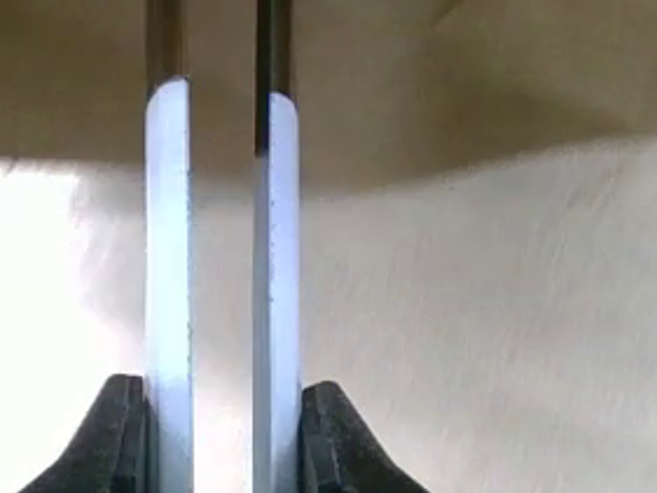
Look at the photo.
(1) Estimate the camera's range to pixel (78,286). I need it in cm. Answer in a sentence.
Solution: Its depth is about 24.9 centimetres.
(2) Pixel (83,433) closer than 20 centimetres to the lens? (yes/no)
Solution: Yes
(3) Pixel (517,260) is how far from the camera? I need it in cm. Tell me briefly.
Solution: 24.2 centimetres, roughly.
